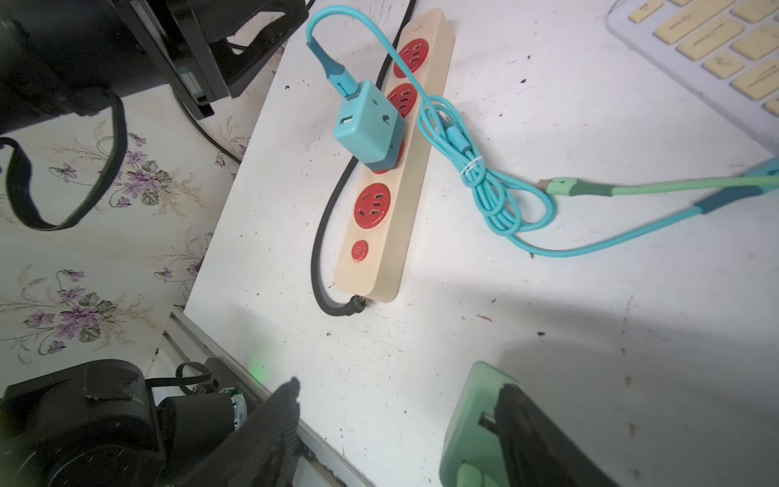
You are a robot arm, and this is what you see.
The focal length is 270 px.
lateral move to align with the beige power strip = Left: 1.7 cm
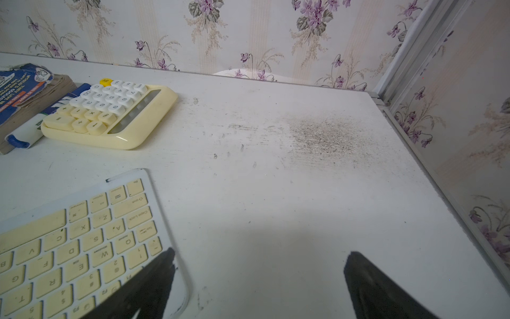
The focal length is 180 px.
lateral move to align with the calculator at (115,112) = Left: 19.5 cm
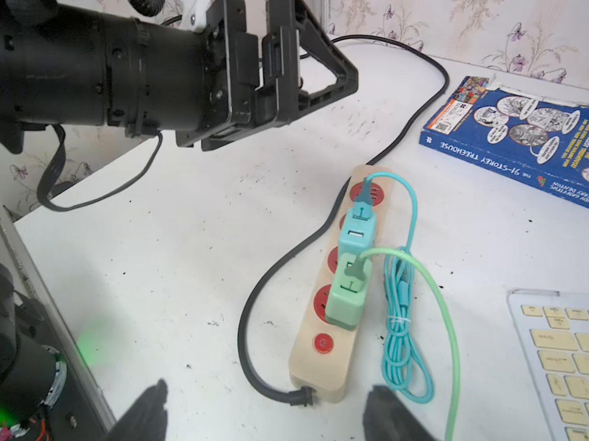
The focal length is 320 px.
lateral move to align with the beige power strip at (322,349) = Right: 4.9 cm
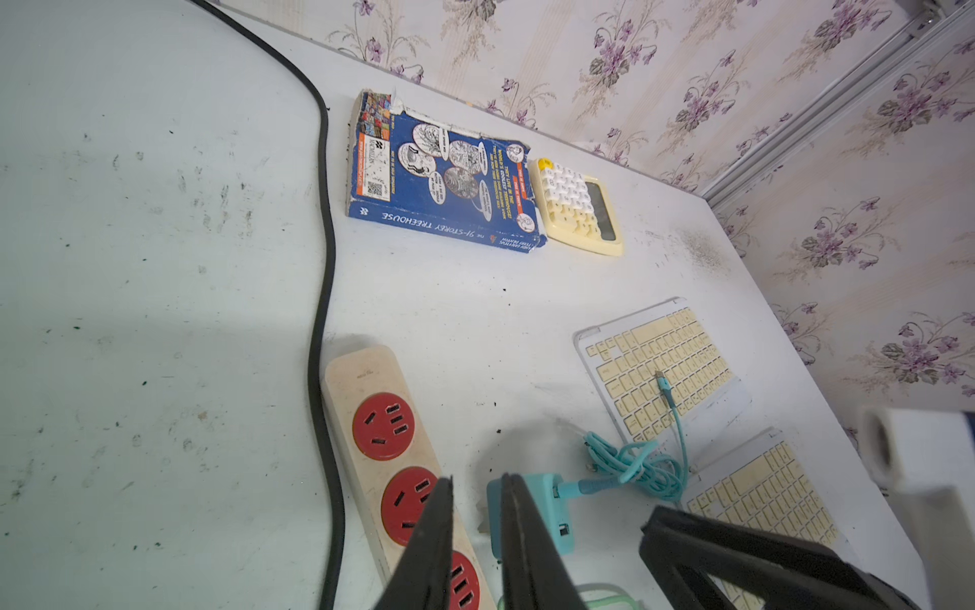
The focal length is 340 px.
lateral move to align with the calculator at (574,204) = Right: 11.6 cm
